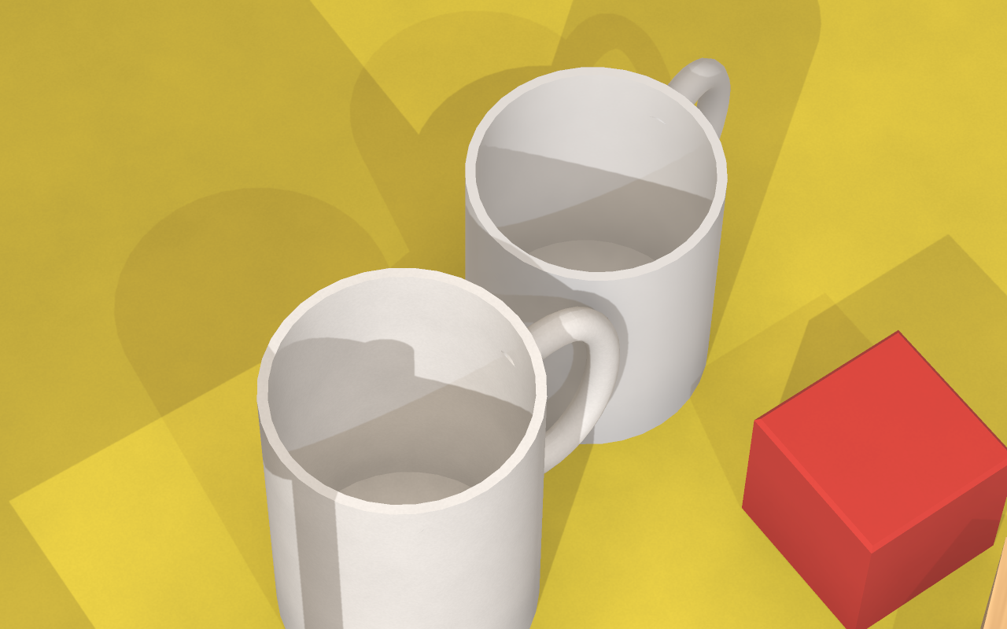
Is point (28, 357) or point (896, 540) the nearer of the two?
point (896, 540)

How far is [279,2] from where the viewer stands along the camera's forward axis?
1120mm

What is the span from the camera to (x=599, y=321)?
0.946 meters

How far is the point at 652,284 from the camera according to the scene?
957mm

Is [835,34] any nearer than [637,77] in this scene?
No

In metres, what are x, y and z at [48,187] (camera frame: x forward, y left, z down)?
(1.077, 0.148, -0.041)

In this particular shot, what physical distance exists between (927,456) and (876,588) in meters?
0.042

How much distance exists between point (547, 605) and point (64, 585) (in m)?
0.145

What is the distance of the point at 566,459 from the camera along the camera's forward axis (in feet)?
3.358

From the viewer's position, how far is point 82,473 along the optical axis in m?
1.019

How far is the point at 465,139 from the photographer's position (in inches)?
42.89

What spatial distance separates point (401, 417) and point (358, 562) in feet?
0.288

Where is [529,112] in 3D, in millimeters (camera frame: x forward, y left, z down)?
(996, -8, -61)

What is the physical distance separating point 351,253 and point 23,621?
6.43 inches

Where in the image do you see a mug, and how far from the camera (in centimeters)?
(606, 210), 104.8 centimeters

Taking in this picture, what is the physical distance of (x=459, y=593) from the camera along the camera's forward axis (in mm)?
928

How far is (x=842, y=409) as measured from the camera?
97.0 cm

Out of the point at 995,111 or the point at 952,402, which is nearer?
the point at 952,402
